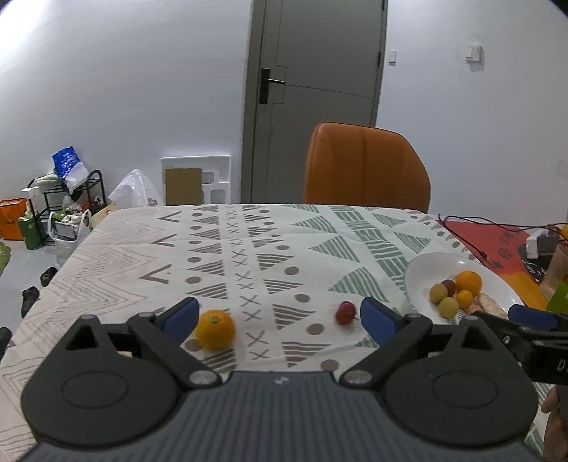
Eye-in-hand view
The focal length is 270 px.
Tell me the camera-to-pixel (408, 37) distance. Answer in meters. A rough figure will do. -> ~1.08 metres
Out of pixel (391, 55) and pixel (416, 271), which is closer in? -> pixel (416, 271)
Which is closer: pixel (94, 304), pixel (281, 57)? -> pixel (94, 304)
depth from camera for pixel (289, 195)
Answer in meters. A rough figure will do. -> ~1.79 metres
